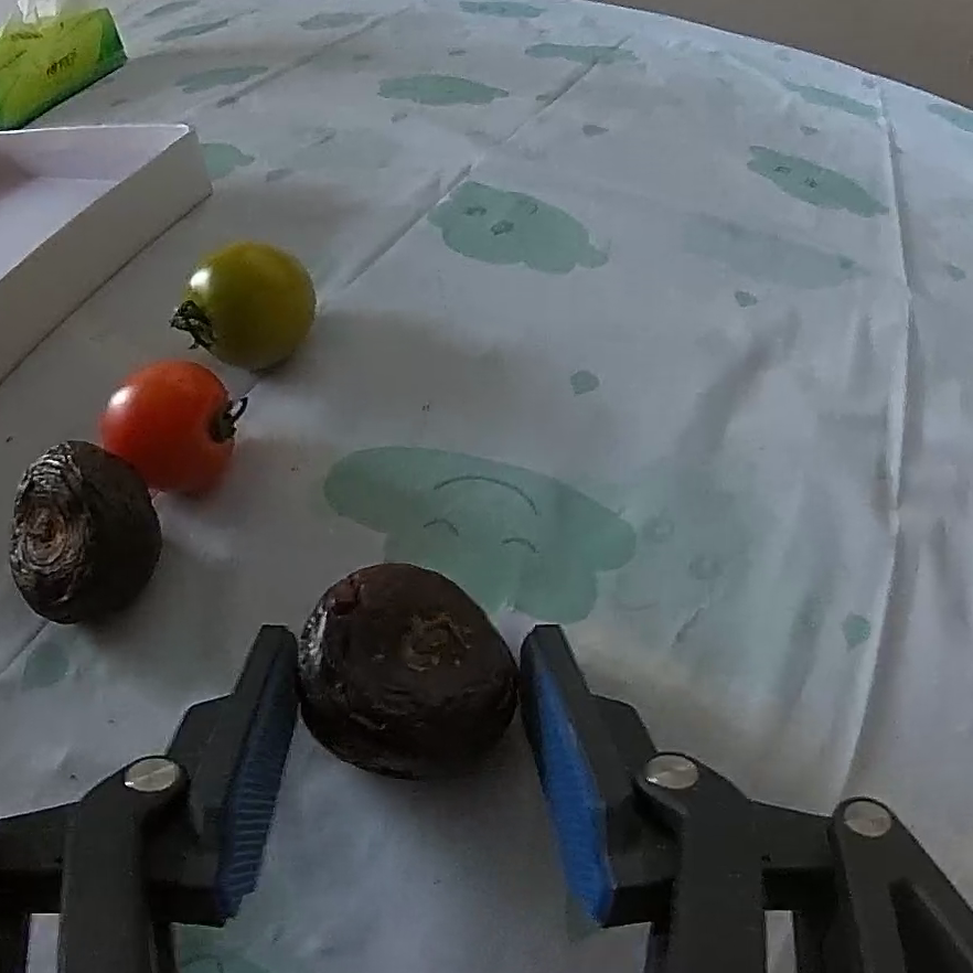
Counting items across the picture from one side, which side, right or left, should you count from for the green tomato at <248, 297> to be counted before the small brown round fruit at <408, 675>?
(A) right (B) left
B
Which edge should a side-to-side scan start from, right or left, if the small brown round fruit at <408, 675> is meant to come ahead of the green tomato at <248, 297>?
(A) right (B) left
A
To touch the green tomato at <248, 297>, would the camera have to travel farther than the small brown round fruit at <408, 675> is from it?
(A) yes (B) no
A
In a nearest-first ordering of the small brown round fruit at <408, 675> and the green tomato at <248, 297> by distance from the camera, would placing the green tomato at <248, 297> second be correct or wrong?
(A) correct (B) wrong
A
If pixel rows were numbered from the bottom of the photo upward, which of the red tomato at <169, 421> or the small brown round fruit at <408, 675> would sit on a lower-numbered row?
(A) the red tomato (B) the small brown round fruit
B
